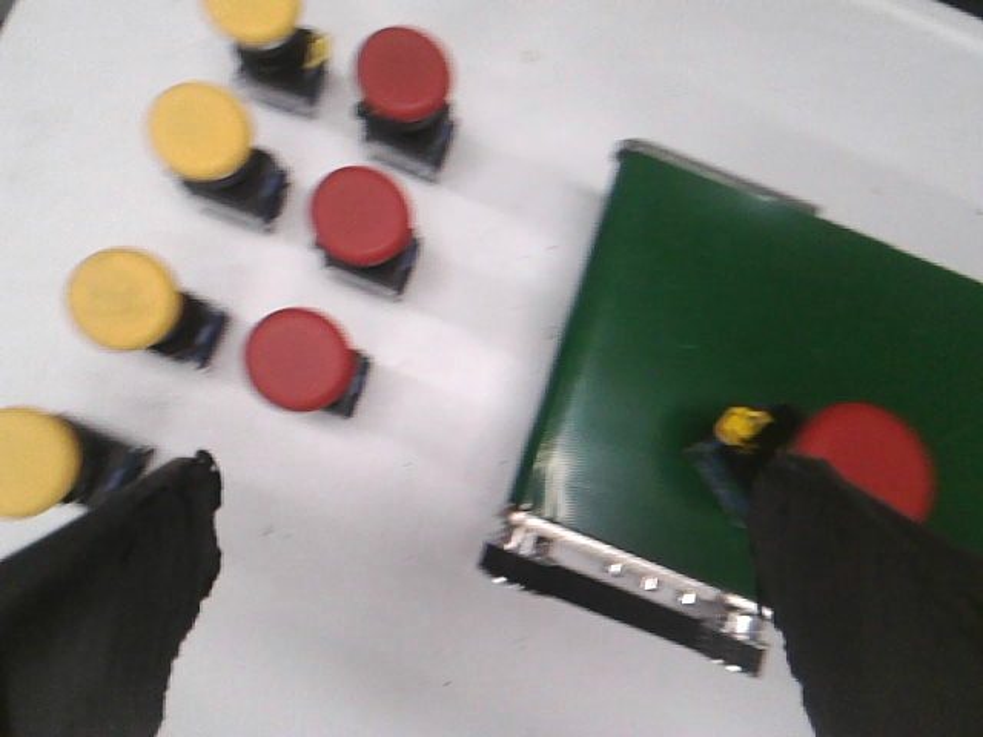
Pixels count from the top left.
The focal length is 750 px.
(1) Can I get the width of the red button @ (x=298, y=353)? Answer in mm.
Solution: 38 mm
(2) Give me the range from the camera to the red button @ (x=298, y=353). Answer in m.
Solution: 0.27 m
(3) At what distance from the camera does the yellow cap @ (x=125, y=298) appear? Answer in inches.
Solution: 10 in
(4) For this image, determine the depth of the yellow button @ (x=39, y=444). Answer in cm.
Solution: 25 cm
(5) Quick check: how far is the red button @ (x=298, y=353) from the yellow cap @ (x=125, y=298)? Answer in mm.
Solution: 63 mm
